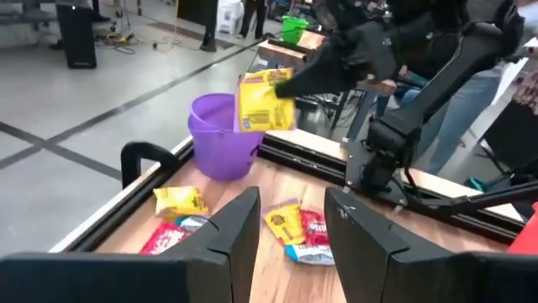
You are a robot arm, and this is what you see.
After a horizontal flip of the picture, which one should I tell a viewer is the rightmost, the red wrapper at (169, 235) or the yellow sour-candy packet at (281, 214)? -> The red wrapper.
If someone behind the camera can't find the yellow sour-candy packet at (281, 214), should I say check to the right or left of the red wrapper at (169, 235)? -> Right.
